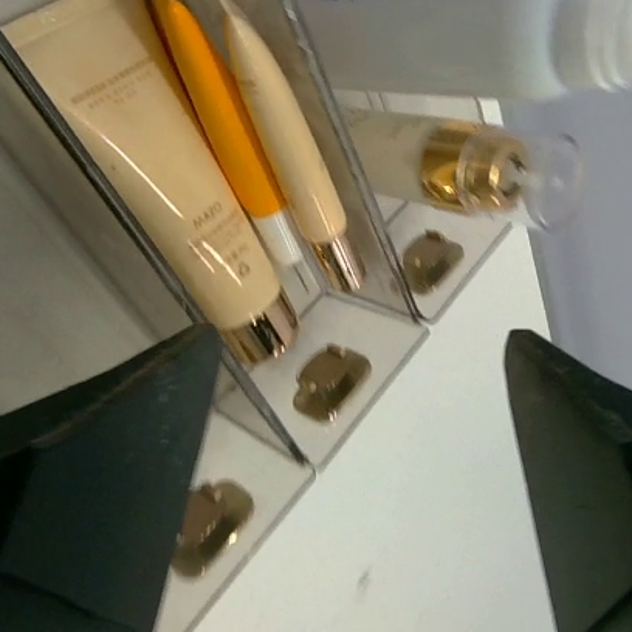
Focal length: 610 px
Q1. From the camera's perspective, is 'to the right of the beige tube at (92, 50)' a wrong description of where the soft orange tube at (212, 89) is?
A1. no

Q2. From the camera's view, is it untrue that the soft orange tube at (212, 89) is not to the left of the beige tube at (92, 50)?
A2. no

